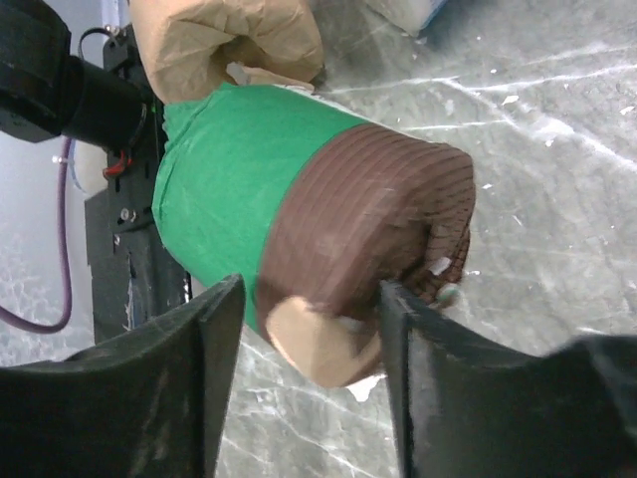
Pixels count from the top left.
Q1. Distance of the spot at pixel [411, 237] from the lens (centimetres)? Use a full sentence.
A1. The spot at pixel [411, 237] appears at a camera distance of 14.0 cm.

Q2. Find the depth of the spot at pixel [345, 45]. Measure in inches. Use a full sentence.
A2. The distance from the camera to the spot at pixel [345, 45] is 10.4 in.

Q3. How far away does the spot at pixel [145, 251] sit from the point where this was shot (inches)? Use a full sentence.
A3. In this image, the depth of the spot at pixel [145, 251] is roughly 13.0 in.

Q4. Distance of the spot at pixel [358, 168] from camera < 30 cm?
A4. yes

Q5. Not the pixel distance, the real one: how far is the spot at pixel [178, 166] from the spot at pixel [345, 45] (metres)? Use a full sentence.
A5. A straight line from the spot at pixel [178, 166] to the spot at pixel [345, 45] would be 0.152 m long.

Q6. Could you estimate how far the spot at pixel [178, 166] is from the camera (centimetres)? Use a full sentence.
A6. The depth of the spot at pixel [178, 166] is 18.1 cm.

